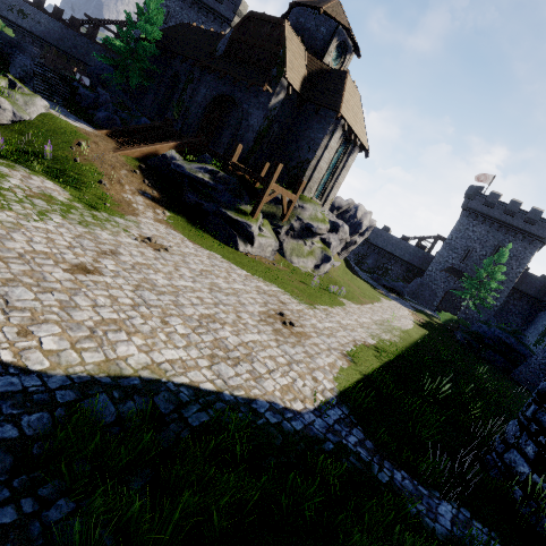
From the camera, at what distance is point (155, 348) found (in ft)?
22.6

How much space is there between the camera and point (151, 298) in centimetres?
864

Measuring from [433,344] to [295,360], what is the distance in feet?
55.5

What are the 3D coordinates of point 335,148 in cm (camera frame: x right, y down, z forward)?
(452, -881, 2605)

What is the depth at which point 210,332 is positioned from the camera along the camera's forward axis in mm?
8509

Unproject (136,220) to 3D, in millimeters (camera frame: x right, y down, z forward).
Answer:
(-5497, -2104, 14830)

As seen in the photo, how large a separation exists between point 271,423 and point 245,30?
25.8m

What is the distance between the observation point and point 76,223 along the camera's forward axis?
11.0 meters

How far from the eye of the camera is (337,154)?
2695cm

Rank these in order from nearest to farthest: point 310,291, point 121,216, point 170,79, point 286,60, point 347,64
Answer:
point 121,216, point 310,291, point 286,60, point 347,64, point 170,79

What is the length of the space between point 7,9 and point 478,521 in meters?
61.8

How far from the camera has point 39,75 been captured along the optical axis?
81.9ft

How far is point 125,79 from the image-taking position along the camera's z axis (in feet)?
101

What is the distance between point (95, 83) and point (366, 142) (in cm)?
2271

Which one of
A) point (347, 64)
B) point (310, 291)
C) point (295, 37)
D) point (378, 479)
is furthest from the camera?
point (347, 64)

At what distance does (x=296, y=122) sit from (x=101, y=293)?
21276mm

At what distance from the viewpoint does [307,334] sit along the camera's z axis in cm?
1181

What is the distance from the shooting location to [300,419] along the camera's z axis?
726cm

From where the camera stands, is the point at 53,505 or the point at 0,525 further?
the point at 53,505

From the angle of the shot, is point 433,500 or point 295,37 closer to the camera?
point 433,500

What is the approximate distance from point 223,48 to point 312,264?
1575cm

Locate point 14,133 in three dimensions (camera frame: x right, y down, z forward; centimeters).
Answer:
(-1112, -599, 1601)

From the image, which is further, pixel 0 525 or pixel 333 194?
pixel 333 194
